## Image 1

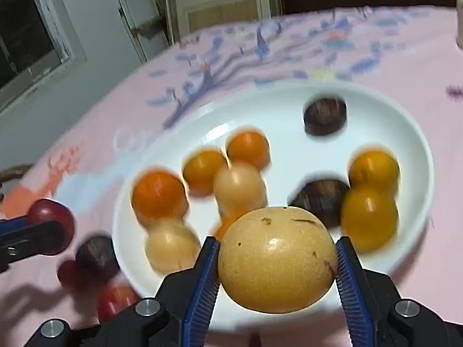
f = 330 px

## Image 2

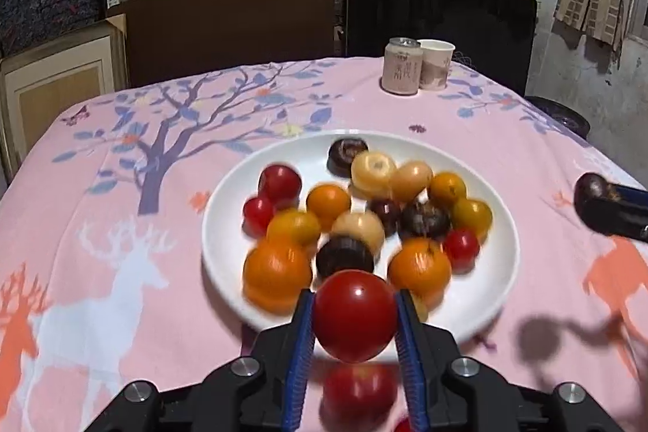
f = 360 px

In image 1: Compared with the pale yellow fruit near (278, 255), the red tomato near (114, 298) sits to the left in the photo.
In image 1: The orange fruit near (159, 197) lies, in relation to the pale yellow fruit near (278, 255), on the left side of it in the image.
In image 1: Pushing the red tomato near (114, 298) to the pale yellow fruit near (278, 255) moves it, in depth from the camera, closer
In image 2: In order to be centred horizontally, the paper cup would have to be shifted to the left.
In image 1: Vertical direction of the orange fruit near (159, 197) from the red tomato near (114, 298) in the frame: up
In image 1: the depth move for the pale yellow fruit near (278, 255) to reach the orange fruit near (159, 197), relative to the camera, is farther
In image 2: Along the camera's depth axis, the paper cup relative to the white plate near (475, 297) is farther.
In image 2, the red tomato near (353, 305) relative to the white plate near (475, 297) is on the left.
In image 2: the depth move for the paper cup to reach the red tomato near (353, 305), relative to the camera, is closer
